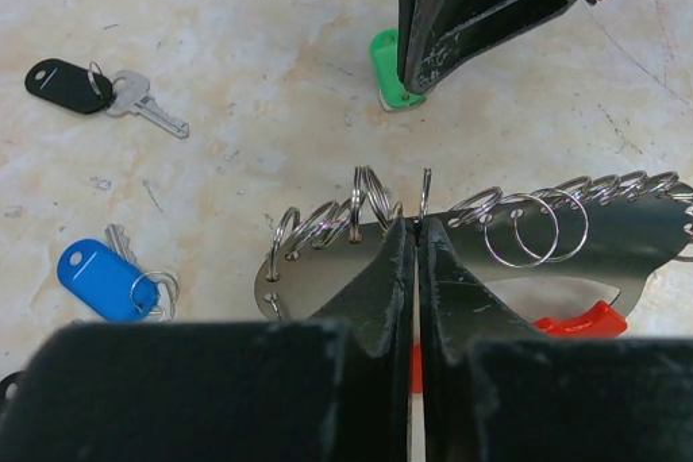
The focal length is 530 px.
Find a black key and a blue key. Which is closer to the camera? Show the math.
Black key: pixel (60, 83), depth ≈ 25.8 cm
Blue key: pixel (99, 276), depth ≈ 21.9 cm
Depths: 21.9 < 25.8
Closer to the camera: blue key
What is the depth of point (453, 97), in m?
0.264
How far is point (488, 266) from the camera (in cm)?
17.1
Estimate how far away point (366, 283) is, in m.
0.098
